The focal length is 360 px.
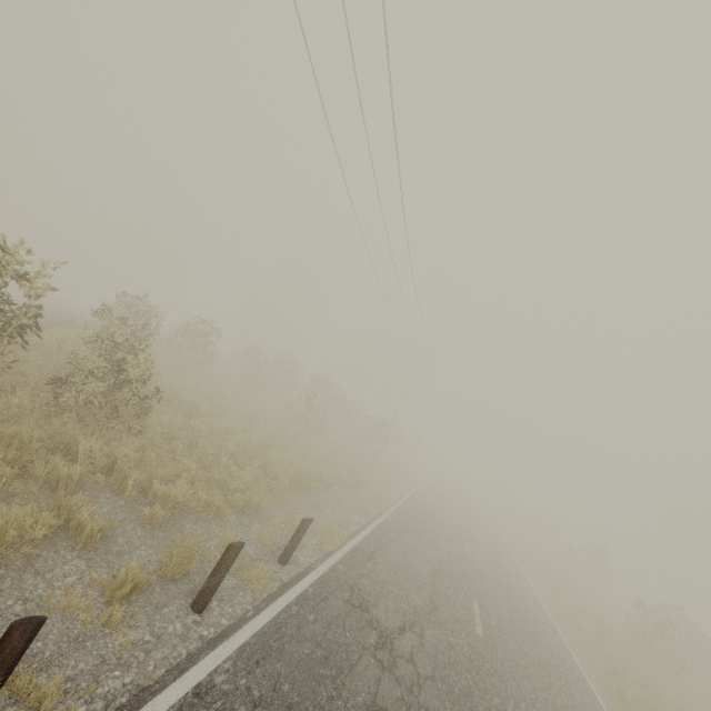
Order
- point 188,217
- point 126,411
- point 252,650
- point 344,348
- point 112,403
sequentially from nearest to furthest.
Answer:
point 252,650 < point 112,403 < point 126,411 < point 344,348 < point 188,217

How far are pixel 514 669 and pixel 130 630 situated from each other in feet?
27.0

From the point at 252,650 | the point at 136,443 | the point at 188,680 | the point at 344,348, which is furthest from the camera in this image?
the point at 344,348

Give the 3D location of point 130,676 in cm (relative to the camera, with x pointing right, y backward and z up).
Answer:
(-227, -358, -323)

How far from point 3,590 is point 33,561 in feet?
1.62

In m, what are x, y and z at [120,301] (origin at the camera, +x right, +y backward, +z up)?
(-9.75, -14.75, 2.24)

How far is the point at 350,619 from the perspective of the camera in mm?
6270

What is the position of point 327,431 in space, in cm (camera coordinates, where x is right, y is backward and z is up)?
(-203, -2545, -545)

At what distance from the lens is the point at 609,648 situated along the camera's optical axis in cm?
1373

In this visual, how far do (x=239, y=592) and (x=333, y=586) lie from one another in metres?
2.17

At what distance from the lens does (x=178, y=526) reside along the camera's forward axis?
632 cm

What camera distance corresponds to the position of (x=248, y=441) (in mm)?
12281

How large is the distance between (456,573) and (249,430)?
9258 mm

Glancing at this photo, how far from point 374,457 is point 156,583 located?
23.9 metres

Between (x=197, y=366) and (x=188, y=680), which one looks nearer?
(x=188, y=680)

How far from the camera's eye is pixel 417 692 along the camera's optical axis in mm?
5406

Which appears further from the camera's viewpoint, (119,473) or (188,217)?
(188,217)

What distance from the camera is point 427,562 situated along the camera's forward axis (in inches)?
448

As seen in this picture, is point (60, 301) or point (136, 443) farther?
point (60, 301)

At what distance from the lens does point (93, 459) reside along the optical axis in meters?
6.96

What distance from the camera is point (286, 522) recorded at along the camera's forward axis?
28.8ft
